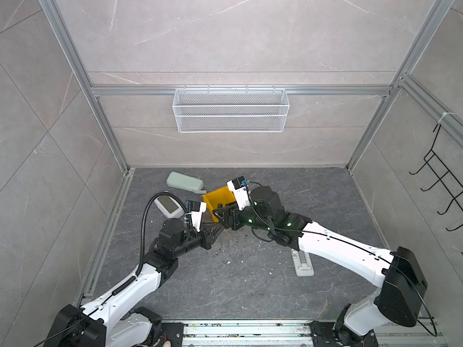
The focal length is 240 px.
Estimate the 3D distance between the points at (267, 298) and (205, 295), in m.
0.218
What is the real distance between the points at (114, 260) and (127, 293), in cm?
47.8
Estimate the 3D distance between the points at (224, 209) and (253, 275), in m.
0.348
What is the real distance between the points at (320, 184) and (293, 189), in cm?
14.6
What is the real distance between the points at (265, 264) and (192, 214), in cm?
38.0
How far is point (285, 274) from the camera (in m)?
0.880
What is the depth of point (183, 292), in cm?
83.9
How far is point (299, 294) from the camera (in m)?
0.836
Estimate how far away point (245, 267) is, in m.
0.899
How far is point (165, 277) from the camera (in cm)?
61.1
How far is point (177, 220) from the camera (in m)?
0.649
